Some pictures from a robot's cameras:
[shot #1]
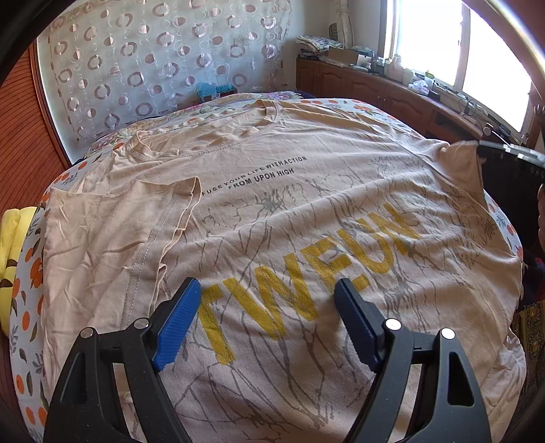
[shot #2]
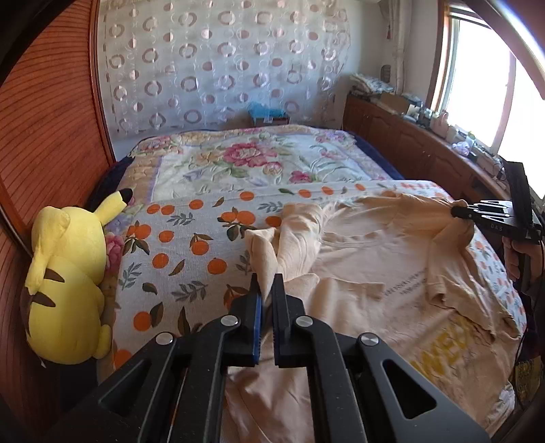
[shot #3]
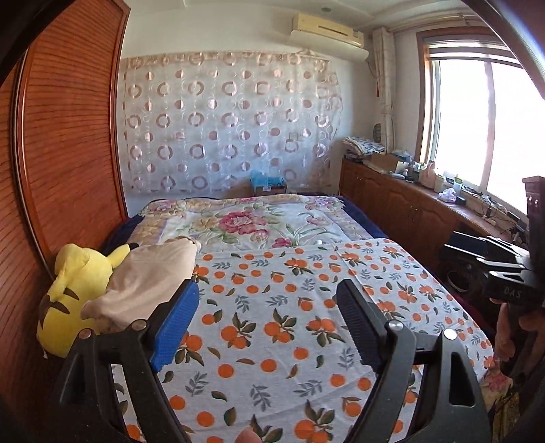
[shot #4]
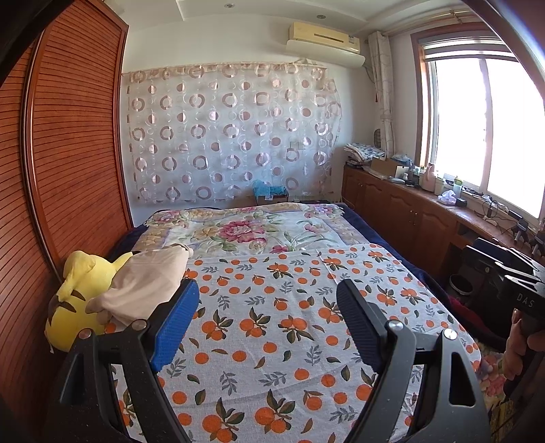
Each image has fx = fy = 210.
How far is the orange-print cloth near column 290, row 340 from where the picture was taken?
Approximately 271 mm
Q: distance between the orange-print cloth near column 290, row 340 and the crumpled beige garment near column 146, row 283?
Approximately 277 mm
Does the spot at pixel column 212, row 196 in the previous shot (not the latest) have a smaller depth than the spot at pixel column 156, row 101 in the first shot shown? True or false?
False
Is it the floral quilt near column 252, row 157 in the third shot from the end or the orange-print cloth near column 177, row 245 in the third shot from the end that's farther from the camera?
The floral quilt
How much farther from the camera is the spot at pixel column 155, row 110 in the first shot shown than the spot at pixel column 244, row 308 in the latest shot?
1115 mm
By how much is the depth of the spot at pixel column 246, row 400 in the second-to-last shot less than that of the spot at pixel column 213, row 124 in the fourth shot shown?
1581 mm
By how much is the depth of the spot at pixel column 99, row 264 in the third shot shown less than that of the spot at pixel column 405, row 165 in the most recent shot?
1098 mm
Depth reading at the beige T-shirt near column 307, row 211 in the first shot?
Approximately 151 mm
